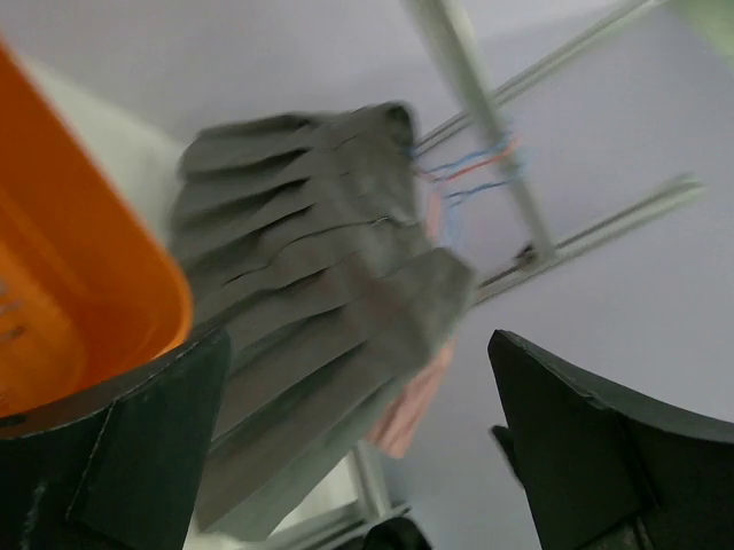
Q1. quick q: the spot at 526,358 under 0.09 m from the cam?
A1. no

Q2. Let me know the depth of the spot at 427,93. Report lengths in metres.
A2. 0.953

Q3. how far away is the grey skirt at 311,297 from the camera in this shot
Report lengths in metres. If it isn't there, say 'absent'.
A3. 0.487

